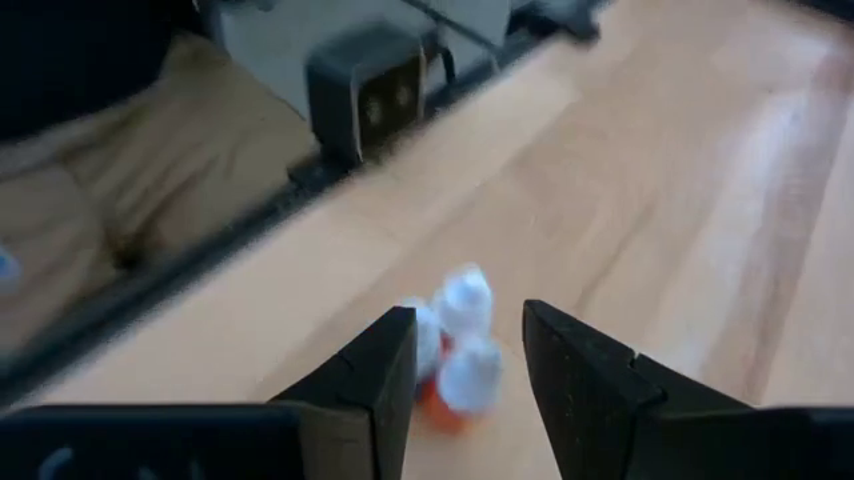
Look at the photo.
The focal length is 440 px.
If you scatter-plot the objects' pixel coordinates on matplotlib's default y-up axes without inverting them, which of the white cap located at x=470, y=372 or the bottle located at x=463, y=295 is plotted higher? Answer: the white cap
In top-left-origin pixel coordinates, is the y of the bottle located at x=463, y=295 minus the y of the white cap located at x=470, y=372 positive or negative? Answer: negative
